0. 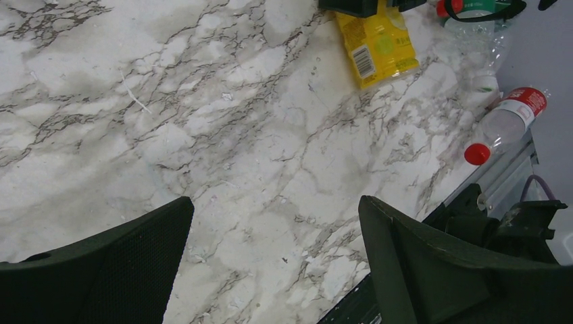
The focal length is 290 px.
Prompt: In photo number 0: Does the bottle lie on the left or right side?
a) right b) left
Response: a) right

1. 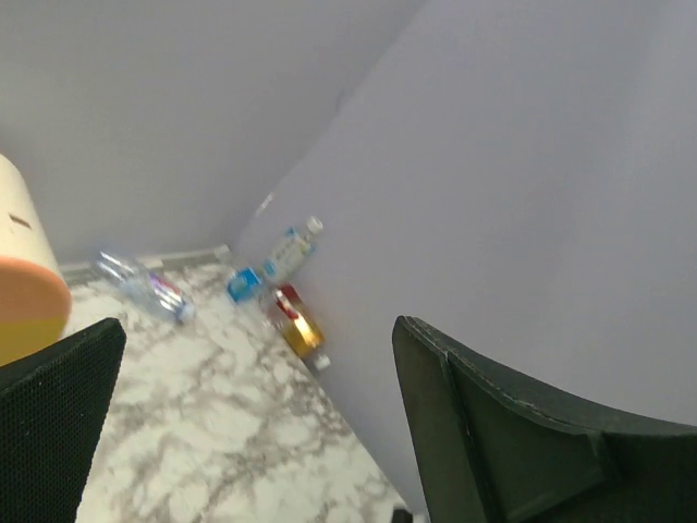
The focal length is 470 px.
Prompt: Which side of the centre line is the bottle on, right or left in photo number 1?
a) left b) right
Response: a) left

